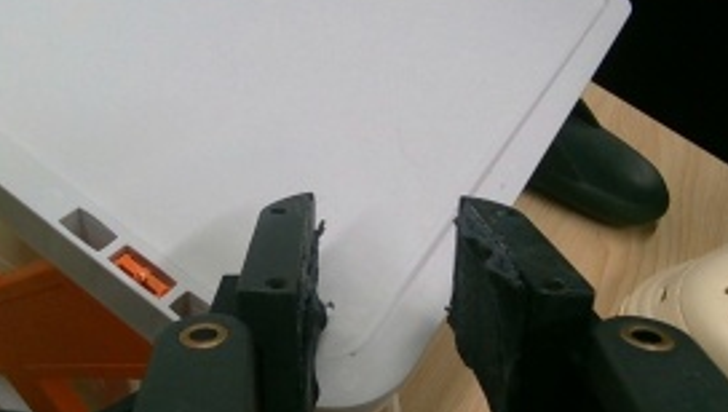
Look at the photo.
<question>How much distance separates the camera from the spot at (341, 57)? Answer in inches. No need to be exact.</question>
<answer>That's 7in.</answer>
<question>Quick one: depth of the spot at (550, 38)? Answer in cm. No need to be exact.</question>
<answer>Its depth is about 21cm.</answer>
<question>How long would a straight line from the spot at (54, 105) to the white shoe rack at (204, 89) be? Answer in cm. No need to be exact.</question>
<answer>roughly 3cm</answer>
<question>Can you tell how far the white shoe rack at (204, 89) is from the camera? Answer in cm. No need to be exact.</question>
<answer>Estimated at 14cm.</answer>
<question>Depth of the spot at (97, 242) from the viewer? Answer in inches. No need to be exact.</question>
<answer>Somewhere near 4in.</answer>
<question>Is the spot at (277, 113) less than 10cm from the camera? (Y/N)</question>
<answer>N</answer>
